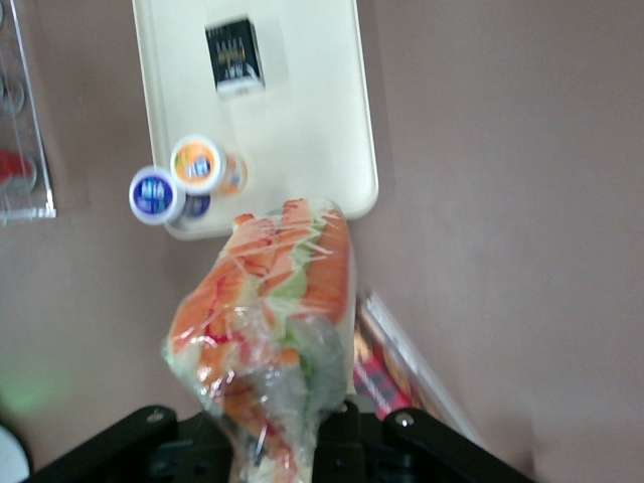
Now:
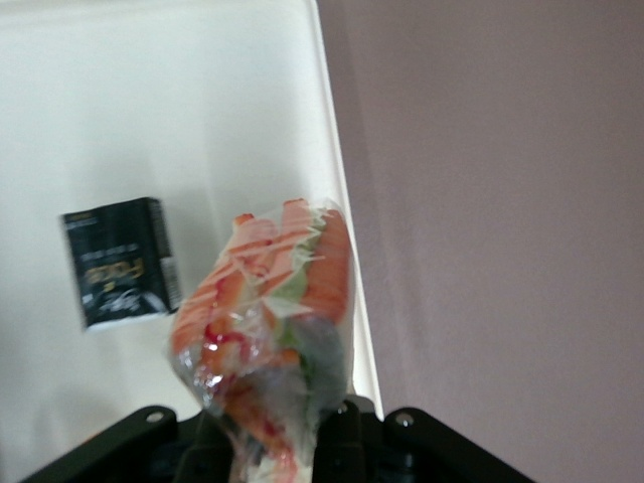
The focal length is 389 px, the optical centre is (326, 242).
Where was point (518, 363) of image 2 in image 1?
[462, 121]
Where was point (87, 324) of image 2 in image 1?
[217, 83]
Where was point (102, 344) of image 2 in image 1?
[221, 108]
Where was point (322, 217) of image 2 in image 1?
moved
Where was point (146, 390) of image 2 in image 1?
[244, 133]
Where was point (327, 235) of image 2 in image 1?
moved
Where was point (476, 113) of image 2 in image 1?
out of view
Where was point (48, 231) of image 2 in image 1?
[195, 46]
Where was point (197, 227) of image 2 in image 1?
[274, 41]
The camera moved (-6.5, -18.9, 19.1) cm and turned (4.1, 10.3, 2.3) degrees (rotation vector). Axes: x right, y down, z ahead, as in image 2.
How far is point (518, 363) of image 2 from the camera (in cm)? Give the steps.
Same point in image 1: (462, 121)
Lens distortion: small
With the camera's turn undone = (462, 121) rotated by (-4.1, -10.3, -2.3) degrees = (382, 152)
Parallax in y = 152 − 363 = -211 px
Pixels from centre = 152 − 242 = -90 px
Depth = (focal length × move down − pixels from centre × move ahead) ÷ parallax = (389 × (-18.9) − (-90) × 19.1) ÷ (-211) = (-7352.1 − (-1719)) ÷ (-211) = -5633.1 ÷ (-211) = 26.7 cm
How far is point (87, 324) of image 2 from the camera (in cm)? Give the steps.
Same point in image 1: (217, 83)
Lens distortion: small
With the camera's turn undone = (217, 83) rotated by (-4.1, -10.3, -2.3) degrees = (135, 111)
Parallax in y = 111 − 324 = -213 px
Pixels from centre = 111 − 242 = -131 px
Depth = (focal length × move down − pixels from centre × move ahead) ÷ parallax = (389 × (-18.9) − (-131) × 19.1) ÷ (-213) = (-7352.1 − (-2502.1)) ÷ (-213) = -4850 ÷ (-213) = 22.8 cm
